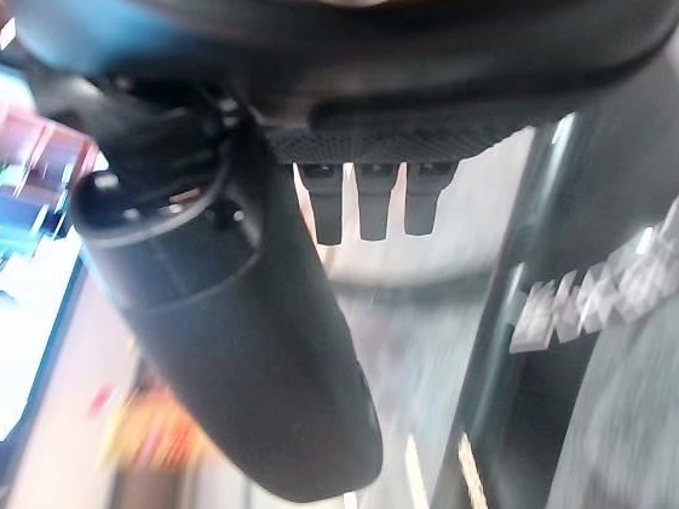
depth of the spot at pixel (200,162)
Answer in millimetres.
54
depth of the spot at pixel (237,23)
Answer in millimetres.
43
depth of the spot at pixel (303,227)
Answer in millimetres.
70
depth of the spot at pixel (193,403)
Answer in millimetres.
70
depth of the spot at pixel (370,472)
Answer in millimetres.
105
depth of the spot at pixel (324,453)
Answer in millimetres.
88
